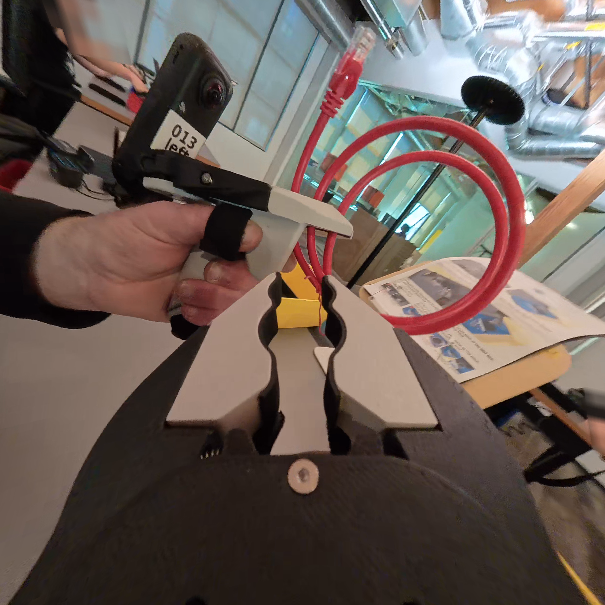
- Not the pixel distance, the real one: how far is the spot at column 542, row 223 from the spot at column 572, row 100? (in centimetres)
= 183.7
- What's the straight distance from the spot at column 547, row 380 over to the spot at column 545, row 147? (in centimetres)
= 380.4
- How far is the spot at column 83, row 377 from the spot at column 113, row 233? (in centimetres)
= 23.7
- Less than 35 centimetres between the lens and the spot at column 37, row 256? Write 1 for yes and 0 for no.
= 1
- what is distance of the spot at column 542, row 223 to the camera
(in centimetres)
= 212.5
